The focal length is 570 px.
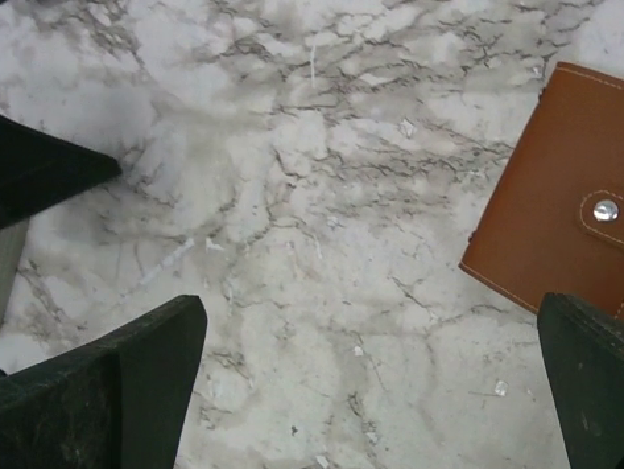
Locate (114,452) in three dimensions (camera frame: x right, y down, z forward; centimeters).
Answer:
(-3.4, 3.8, 10.6)

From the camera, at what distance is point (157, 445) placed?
12.4 cm

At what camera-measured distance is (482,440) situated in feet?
0.87

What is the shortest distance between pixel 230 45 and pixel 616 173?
0.27 m

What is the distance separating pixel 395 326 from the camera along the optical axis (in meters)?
0.30

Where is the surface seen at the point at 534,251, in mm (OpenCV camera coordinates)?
(96, 7, 236)

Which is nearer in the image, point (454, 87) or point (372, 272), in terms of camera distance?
point (454, 87)

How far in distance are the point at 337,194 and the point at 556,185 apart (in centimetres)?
13.1

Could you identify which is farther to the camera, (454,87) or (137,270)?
(137,270)

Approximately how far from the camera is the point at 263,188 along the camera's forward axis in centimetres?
36.4

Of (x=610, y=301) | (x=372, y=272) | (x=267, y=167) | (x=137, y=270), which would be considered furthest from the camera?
(x=137, y=270)

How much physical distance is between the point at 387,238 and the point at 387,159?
0.04 m

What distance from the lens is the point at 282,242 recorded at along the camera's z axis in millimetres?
352

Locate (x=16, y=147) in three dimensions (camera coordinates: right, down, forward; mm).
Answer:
(-173, -52, 366)

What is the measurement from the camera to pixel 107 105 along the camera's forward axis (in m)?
0.47

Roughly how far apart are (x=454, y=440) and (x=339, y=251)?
0.12 metres

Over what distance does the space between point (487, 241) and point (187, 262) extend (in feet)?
0.73

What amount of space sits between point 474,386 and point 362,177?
12.7 centimetres

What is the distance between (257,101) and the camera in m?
0.37

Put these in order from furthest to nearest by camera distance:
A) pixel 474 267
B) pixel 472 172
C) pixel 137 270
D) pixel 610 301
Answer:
pixel 137 270 > pixel 472 172 > pixel 474 267 > pixel 610 301

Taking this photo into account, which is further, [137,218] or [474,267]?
[137,218]

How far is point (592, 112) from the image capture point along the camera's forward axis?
226mm

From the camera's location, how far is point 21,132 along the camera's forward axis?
366 millimetres
